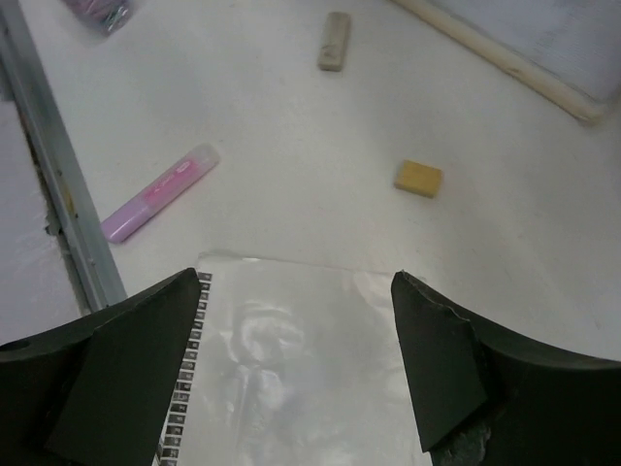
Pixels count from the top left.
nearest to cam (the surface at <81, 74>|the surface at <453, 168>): The surface at <453, 168>
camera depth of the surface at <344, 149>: 12.8 inches
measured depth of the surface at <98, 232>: 13.7 inches
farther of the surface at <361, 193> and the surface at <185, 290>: The surface at <361, 193>
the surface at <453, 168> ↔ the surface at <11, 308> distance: 16.0 inches
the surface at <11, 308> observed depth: 13.3 inches
